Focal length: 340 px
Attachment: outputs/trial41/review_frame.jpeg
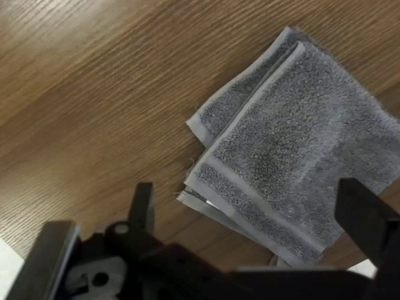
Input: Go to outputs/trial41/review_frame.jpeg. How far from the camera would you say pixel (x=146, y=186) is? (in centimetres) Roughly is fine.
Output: 15 cm
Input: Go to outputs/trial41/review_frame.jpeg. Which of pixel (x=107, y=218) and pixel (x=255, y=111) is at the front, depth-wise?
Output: pixel (x=255, y=111)
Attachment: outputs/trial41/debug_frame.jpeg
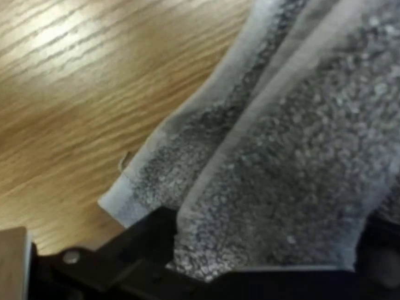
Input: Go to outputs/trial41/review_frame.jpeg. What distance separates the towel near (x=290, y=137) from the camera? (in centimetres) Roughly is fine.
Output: 30 cm
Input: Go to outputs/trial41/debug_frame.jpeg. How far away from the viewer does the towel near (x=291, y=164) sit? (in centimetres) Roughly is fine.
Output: 12 cm
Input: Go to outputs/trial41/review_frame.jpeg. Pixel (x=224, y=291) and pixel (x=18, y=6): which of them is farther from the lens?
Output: pixel (x=18, y=6)
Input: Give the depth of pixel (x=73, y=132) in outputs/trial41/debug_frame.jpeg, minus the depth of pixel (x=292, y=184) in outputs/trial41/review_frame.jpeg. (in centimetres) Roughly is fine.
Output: -18 cm
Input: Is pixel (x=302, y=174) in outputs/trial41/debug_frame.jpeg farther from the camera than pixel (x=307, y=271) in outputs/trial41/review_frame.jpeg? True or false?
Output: true
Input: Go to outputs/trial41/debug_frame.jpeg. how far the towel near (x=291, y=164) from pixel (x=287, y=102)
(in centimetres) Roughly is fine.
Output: 2 cm
